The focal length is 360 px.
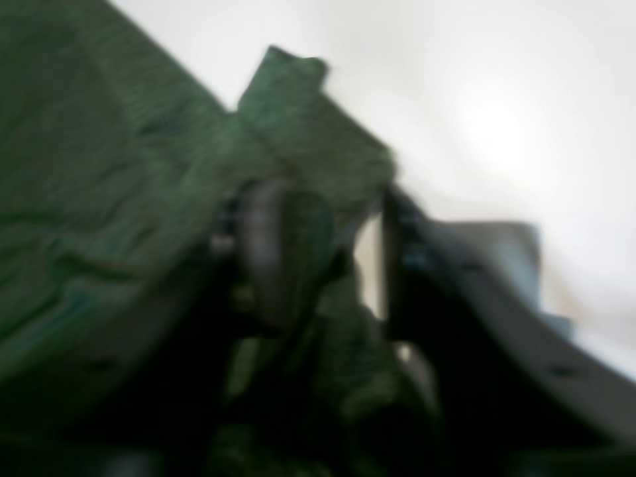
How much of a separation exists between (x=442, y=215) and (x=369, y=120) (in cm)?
4.0

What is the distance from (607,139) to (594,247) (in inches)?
1.24

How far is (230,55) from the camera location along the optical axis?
14.5 cm

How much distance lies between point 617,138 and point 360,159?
7.4 cm

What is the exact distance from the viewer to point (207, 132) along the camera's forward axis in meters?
0.130

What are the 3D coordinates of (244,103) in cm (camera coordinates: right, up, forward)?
(-2.5, 4.6, 12.4)

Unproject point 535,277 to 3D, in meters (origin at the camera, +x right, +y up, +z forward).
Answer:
(0.066, -0.012, 0.107)

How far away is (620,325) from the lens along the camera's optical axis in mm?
104

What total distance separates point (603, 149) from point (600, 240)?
0.087ft

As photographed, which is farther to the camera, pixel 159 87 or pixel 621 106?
pixel 159 87

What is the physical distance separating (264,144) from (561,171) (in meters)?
0.093

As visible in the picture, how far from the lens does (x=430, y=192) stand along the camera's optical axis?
12.1 centimetres

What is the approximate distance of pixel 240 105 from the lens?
0.125 m

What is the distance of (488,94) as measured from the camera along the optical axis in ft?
0.369

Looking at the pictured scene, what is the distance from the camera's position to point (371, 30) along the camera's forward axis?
0.125 m

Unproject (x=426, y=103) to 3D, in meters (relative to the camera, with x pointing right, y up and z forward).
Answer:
(0.037, 0.045, 0.120)

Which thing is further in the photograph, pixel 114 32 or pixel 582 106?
pixel 114 32

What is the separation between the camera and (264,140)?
0.121 metres

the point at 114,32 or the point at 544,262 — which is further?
the point at 114,32

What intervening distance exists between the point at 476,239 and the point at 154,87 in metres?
0.129

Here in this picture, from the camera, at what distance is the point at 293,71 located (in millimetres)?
123
